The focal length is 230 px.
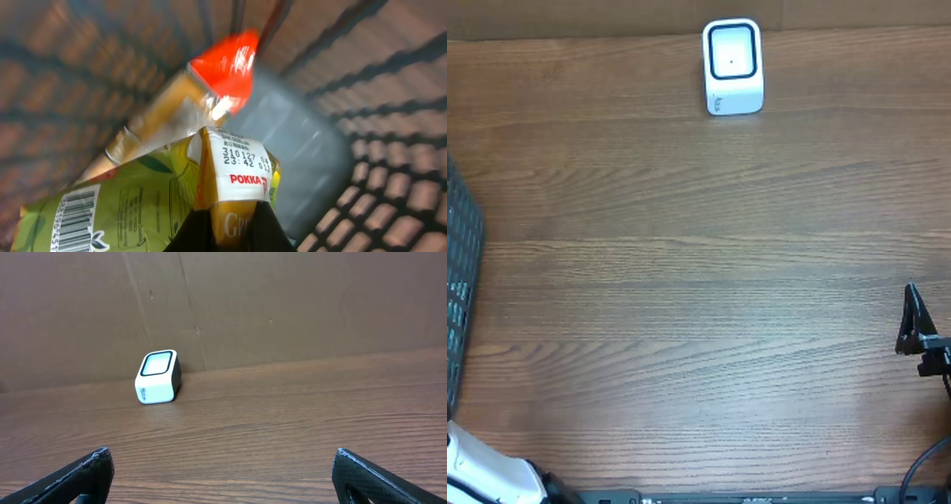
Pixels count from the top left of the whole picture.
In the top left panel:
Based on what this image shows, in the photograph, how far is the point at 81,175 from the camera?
222mm

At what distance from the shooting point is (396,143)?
0.188 metres

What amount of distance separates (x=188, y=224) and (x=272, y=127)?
8.18 inches

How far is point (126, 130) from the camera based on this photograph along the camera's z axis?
206 millimetres

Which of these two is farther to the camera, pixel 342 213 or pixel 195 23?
pixel 342 213

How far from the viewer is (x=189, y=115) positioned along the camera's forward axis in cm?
21.4

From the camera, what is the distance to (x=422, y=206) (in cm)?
16.4

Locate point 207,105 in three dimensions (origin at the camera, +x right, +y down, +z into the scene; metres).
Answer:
(-0.015, -0.020, 0.214)

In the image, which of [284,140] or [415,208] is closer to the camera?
[415,208]

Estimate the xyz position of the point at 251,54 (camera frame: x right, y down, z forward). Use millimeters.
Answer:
(23, -62, 196)

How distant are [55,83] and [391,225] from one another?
25.7 cm

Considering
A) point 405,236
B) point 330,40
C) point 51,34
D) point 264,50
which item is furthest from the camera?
point 264,50

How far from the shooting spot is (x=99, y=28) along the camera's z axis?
12.6cm

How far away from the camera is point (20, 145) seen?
5.46 inches

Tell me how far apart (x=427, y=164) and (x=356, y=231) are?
81mm

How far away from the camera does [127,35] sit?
0.487 ft

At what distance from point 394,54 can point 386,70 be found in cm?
1.7
